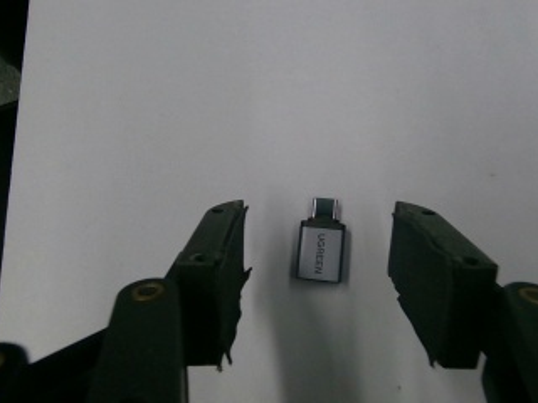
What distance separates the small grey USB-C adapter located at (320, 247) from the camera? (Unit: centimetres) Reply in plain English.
In camera coordinates, the small grey USB-C adapter located at (320, 247) has a depth of 11.4 centimetres.
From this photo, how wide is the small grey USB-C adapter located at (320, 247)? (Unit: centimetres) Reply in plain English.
A grasp on the small grey USB-C adapter located at (320, 247) requires a jaw opening of about 1.4 centimetres.
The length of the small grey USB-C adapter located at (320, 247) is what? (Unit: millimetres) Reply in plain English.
The physical length of the small grey USB-C adapter located at (320, 247) comes to roughly 26 millimetres.
